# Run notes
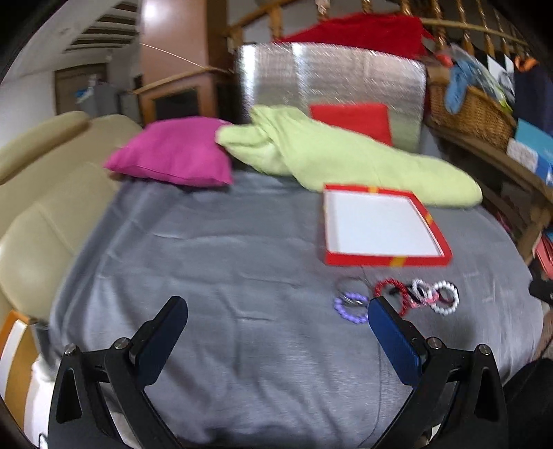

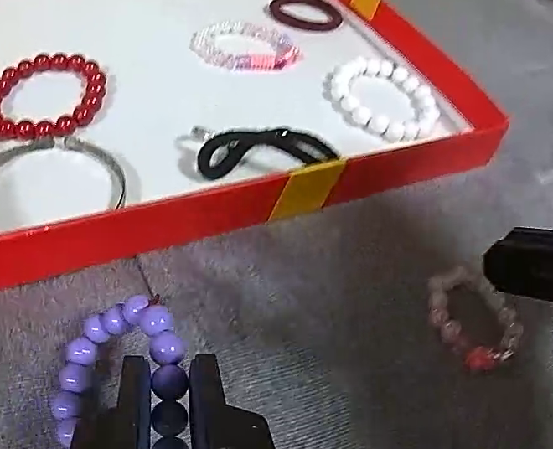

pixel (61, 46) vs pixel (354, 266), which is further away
Pixel (61, 46)
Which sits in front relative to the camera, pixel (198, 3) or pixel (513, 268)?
Pixel (513, 268)
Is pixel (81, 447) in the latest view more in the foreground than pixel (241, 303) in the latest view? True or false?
True
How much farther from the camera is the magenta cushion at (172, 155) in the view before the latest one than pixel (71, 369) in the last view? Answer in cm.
38.6 cm
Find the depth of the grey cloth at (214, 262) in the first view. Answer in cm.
37.7 cm
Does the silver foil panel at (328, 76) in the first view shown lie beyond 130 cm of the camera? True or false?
False
